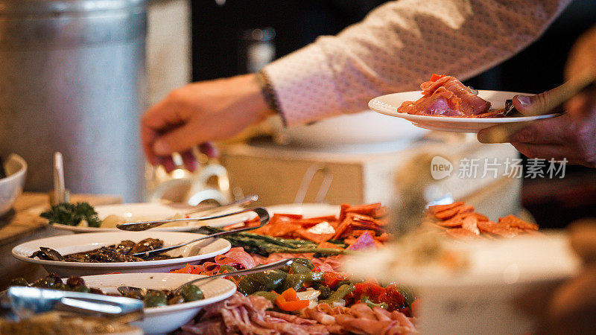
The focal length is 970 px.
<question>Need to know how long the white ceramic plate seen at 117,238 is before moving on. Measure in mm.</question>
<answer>229 mm or so.</answer>
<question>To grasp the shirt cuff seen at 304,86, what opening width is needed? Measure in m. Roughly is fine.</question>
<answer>It measures about 0.10 m.</answer>
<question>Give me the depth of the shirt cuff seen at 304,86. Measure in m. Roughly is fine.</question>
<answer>I'd say 1.37 m.</answer>
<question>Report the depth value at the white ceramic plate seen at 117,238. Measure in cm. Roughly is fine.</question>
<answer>The camera is 107 cm from the white ceramic plate seen at 117,238.</answer>
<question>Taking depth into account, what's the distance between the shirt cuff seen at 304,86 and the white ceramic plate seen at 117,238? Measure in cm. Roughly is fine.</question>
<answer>Roughly 41 cm in a straight line.</answer>
